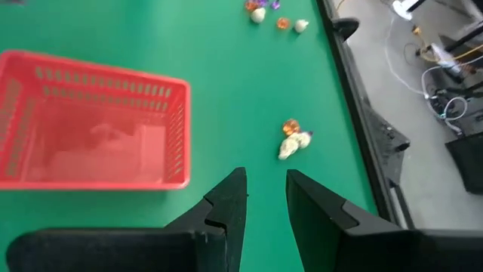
the small translucent orange pumpkin trinket at x=290, y=128 left-right offset from the fingertips: Right by 0.058 meters
forward reach from the jaw tips to the small translucent orange pumpkin trinket at x=290, y=128: 0.252 meters
